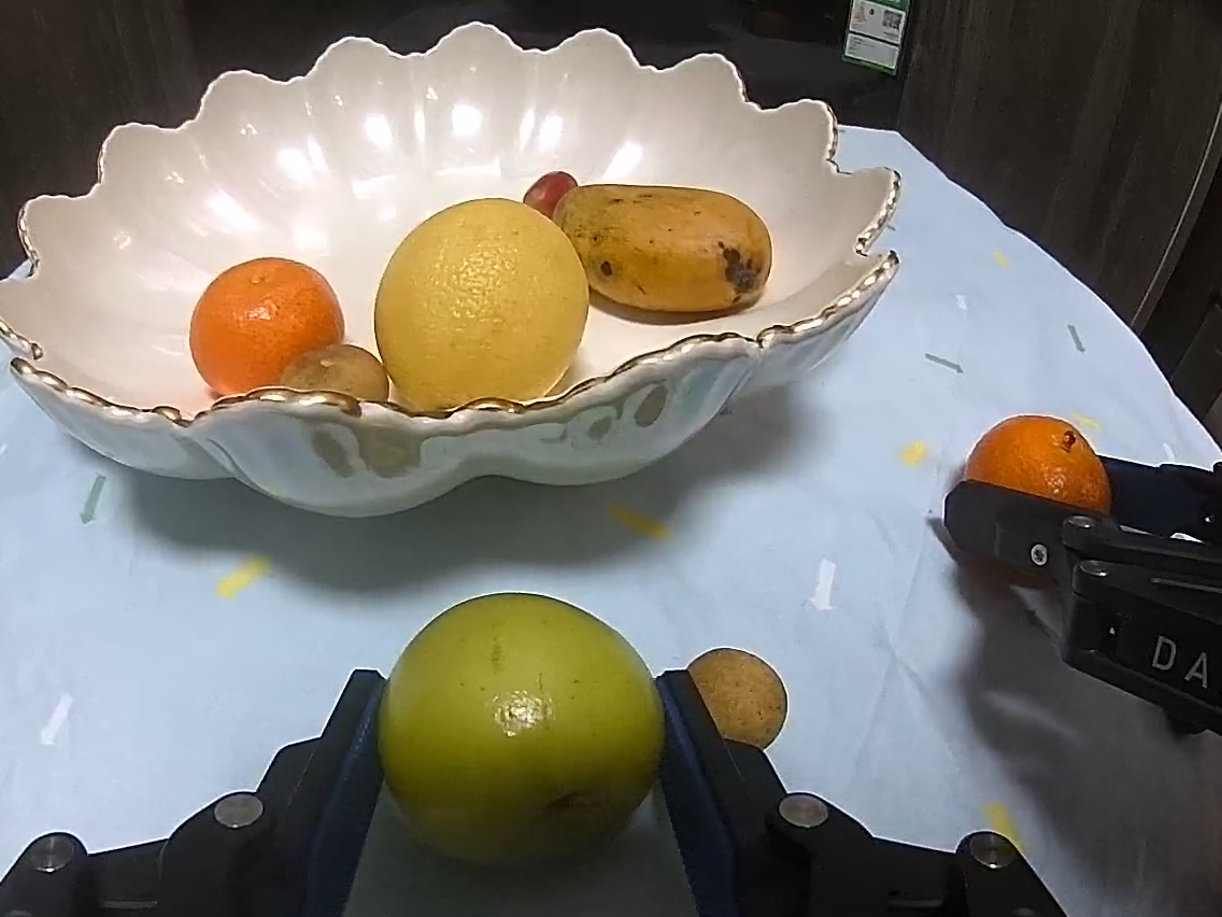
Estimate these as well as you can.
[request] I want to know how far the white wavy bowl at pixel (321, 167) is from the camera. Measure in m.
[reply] The depth is 0.254 m.
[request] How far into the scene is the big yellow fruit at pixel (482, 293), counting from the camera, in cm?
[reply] Its depth is about 14.1 cm.
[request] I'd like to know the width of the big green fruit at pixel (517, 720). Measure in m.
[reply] About 0.044 m across.
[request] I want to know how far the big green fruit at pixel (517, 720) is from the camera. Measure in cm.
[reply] Looks like 8.9 cm.
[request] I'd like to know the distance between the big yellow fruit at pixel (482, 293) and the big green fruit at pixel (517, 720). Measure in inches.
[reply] Straight line: 3.7 in.
